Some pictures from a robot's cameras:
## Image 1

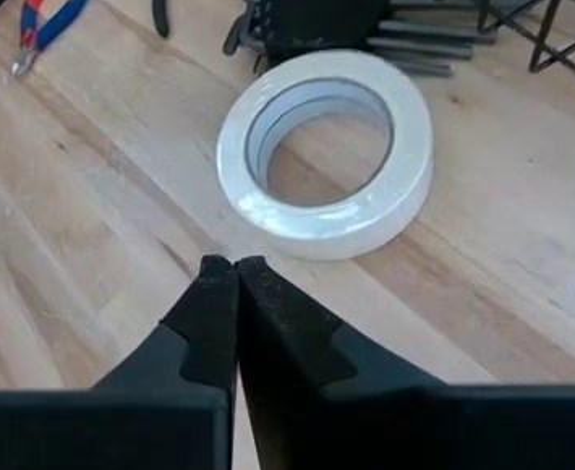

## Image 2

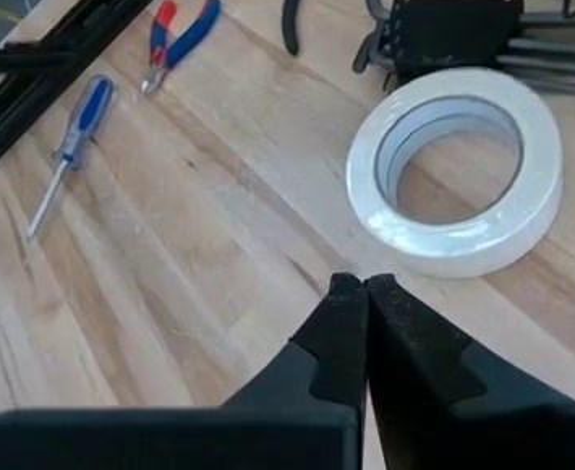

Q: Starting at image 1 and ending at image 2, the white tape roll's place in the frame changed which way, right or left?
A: Right
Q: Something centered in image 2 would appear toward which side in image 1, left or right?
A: Left
